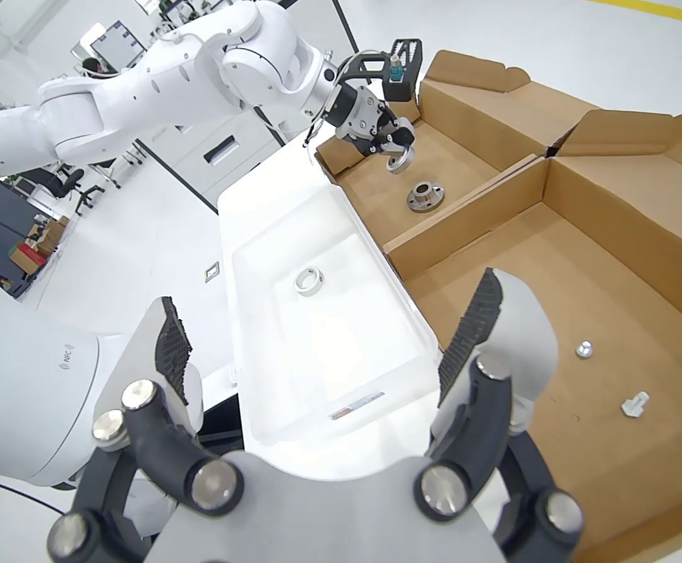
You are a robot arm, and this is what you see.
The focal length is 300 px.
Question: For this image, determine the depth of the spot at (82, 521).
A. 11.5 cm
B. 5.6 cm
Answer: B. 5.6 cm

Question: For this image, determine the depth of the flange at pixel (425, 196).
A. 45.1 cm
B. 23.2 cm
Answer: A. 45.1 cm

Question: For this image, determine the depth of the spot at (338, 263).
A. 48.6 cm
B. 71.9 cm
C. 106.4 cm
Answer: A. 48.6 cm

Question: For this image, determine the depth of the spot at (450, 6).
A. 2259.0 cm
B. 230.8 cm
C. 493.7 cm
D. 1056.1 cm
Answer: B. 230.8 cm

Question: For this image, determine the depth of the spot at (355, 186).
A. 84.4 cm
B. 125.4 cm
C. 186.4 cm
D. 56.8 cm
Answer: D. 56.8 cm

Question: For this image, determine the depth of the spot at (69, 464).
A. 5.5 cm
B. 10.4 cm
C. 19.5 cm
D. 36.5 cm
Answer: D. 36.5 cm

